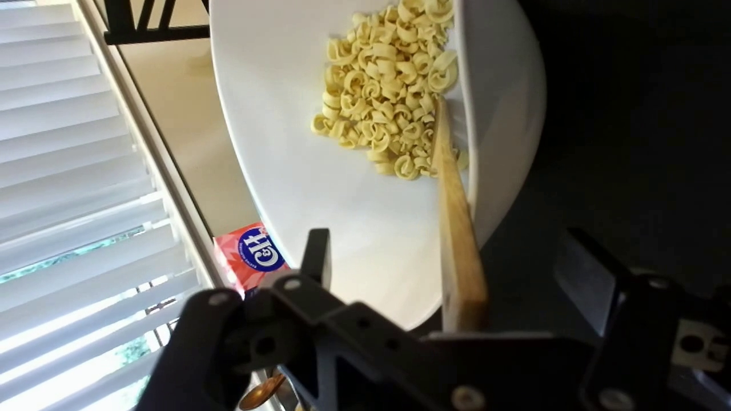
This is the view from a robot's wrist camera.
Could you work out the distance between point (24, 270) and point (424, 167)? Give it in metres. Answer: 1.003 metres
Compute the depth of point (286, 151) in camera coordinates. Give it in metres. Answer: 0.407 metres
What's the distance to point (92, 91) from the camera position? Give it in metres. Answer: 1.177 metres
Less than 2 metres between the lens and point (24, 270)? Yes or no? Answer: yes
